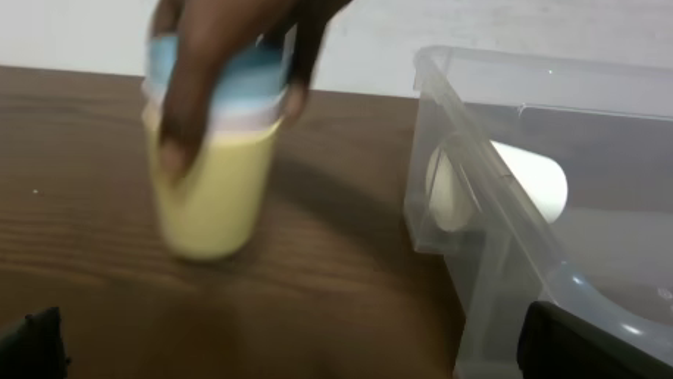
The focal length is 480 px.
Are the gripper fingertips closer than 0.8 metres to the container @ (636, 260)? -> Yes
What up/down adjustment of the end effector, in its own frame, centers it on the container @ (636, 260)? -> Down 0.161 metres
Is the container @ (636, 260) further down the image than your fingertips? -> No
